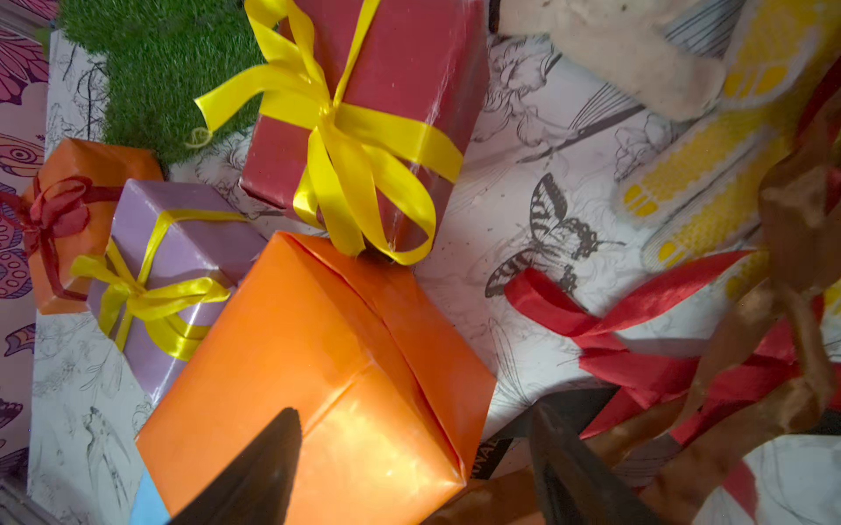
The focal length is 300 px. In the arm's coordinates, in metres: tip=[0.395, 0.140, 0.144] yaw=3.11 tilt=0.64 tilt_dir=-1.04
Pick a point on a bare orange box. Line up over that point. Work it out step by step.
Bare orange box: pixel (331, 340)
Where the gripper would land: (481, 341)
Error right in the picture ≈ -0.051 m
Error up in the picture ≈ 0.017 m
Picture right, in the arm's axes = (cos(yaw), sin(yaw)) = (cos(3.11), sin(3.11)) = (-1.000, 0.032)
Picture up, in the arm's axes = (-sin(yaw), cos(yaw)) = (-0.032, -1.000)
Move = error right · picture right + error up · picture up = -0.051 · (-1.000, 0.032) + 0.017 · (-0.032, -1.000) = (0.050, -0.019) m
New position = tip + move = (0.395, 0.140) + (0.050, -0.019) = (0.445, 0.121) m
Distance to move = √(0.050² + (-0.019)²) = 0.053 m
Lined up to begin with (within 0.02 m)? 0.053 ≥ 0.02, so no
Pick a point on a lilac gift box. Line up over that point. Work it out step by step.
Lilac gift box: pixel (206, 248)
Where the gripper would land: (481, 341)
Error right in the picture ≈ -0.196 m
Error up in the picture ≈ 0.064 m
Picture right, in the arm's axes = (cos(yaw), sin(yaw)) = (cos(3.11), sin(3.11)) = (-1.000, 0.032)
Picture up, in the arm's axes = (-sin(yaw), cos(yaw)) = (-0.032, -1.000)
Move = error right · picture right + error up · picture up = -0.196 · (-1.000, 0.032) + 0.064 · (-0.032, -1.000) = (0.194, -0.070) m
New position = tip + move = (0.395, 0.140) + (0.194, -0.070) = (0.589, 0.070) m
Distance to move = √(0.194² + (-0.070)²) = 0.206 m
Lined up to begin with (within 0.02 m)? 0.206 ≥ 0.02, so no
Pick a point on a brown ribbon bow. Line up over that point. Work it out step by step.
Brown ribbon bow: pixel (62, 197)
Where the gripper would land: (481, 341)
Error right in the picture ≈ -0.374 m
Error up in the picture ≈ 0.111 m
Picture right, in the arm's axes = (cos(yaw), sin(yaw)) = (cos(3.11), sin(3.11)) = (-1.000, 0.032)
Picture up, in the arm's axes = (-sin(yaw), cos(yaw)) = (-0.032, -1.000)
Move = error right · picture right + error up · picture up = -0.374 · (-1.000, 0.032) + 0.111 · (-0.032, -1.000) = (0.370, -0.123) m
New position = tip + move = (0.395, 0.140) + (0.370, -0.123) = (0.765, 0.017) m
Distance to move = √(0.370² + (-0.123)²) = 0.390 m
Lined up to begin with (within 0.02 m)? 0.390 ≥ 0.02, so no
